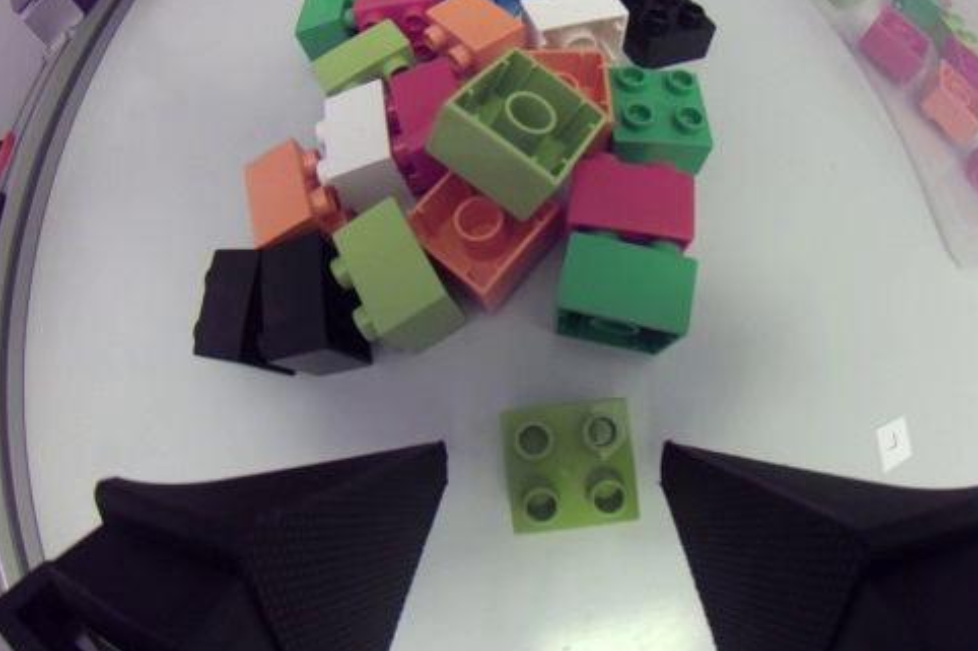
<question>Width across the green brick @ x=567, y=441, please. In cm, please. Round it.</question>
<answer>3 cm</answer>
